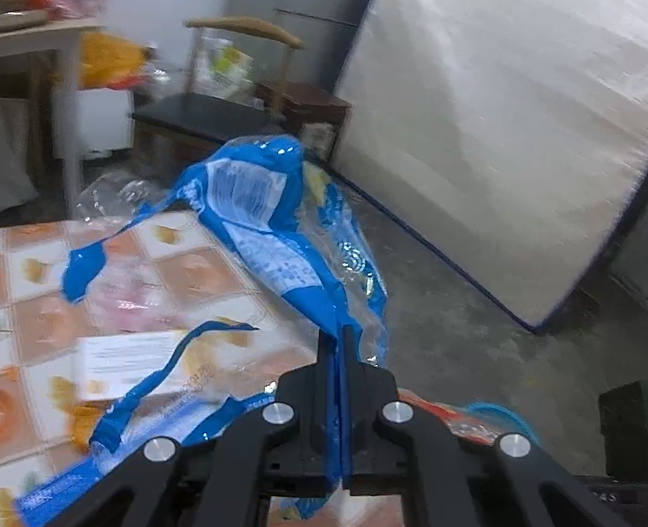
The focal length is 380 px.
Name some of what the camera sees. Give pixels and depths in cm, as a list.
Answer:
- torn blue wrapper [268,217]: 12.4 cm

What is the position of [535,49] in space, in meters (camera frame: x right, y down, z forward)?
(0.769, -0.768, 1.030)

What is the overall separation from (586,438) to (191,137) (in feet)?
5.123

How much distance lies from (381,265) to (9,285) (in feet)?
3.938

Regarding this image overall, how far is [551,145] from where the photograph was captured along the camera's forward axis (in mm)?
1098

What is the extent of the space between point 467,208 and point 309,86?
33.25 inches

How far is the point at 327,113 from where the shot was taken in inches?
53.27

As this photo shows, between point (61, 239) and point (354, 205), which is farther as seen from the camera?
point (354, 205)

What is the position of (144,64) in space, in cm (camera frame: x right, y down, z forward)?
(-89.4, -96.8, 149.7)

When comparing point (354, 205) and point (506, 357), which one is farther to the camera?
point (354, 205)

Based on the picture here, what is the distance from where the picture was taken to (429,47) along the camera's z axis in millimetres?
1332

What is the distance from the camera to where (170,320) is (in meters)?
0.378

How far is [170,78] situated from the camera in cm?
152.0

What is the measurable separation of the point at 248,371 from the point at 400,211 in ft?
4.508

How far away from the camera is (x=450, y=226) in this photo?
4.805ft

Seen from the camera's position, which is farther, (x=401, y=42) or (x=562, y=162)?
(x=401, y=42)

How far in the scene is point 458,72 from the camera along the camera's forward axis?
1.272 m

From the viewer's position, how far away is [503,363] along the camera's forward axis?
113.1 cm
